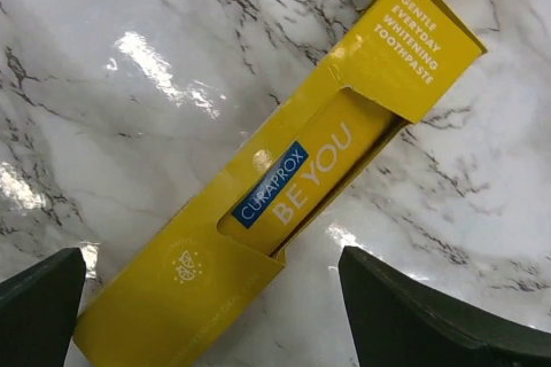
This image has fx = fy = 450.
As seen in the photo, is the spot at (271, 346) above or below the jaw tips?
Below.

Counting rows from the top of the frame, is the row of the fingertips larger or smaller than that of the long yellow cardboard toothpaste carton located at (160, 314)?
Smaller.

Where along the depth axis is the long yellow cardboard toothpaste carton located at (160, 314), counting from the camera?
5.2 in.

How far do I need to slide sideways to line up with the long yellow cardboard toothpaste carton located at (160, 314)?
Left 0.6 in.

